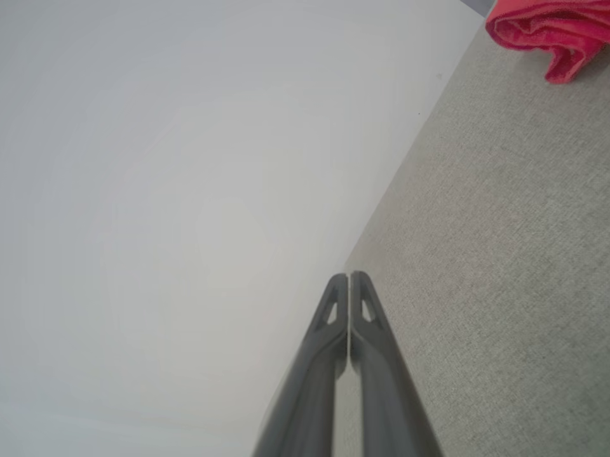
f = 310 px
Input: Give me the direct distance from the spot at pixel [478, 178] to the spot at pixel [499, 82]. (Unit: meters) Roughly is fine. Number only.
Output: 0.09
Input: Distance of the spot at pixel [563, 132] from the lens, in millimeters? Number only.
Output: 164
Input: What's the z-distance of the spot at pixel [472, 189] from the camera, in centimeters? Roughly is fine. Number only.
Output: 23
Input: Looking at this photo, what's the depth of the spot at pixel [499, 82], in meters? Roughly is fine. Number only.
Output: 0.24
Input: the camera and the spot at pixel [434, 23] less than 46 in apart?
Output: Yes.
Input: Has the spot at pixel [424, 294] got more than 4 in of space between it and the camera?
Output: Yes.
